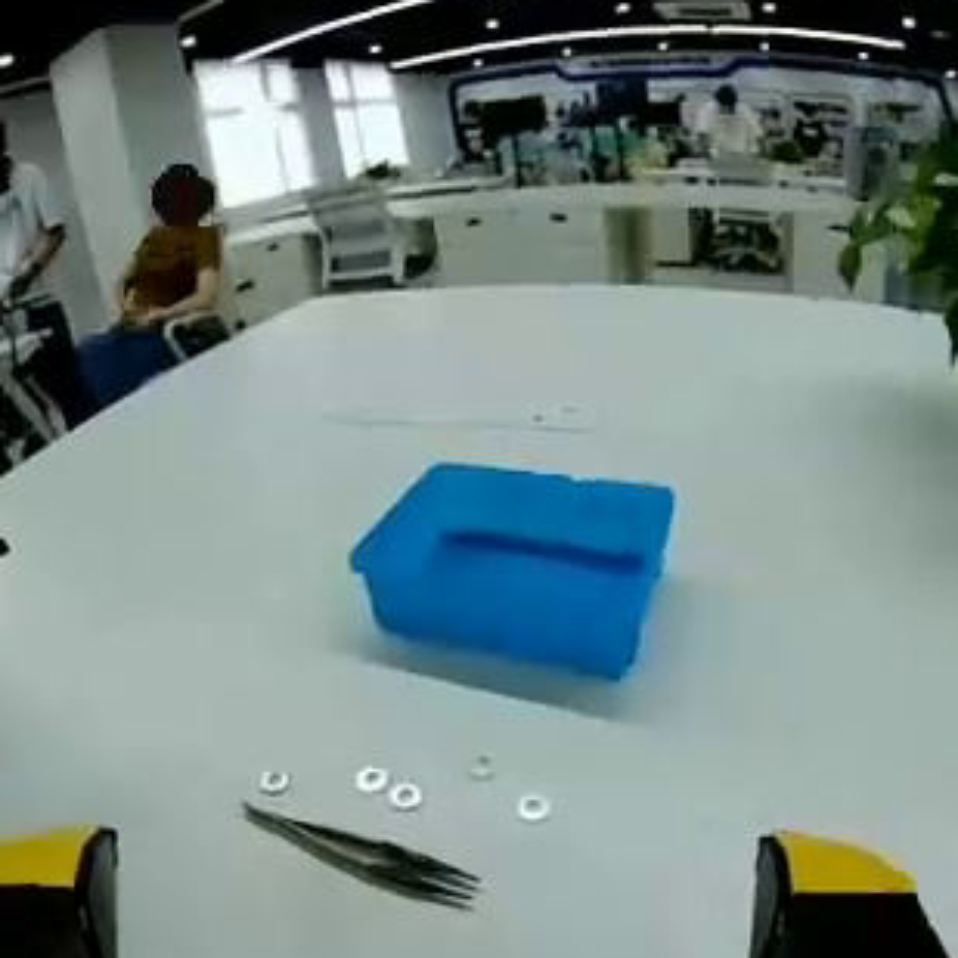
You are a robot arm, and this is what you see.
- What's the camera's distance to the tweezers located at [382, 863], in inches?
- 10.1 in
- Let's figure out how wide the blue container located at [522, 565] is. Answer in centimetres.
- 17.5 cm
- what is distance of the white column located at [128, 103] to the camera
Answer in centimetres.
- 340.7 cm
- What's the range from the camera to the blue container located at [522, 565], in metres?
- 0.420 m
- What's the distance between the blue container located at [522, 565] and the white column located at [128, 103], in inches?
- 181.1 in
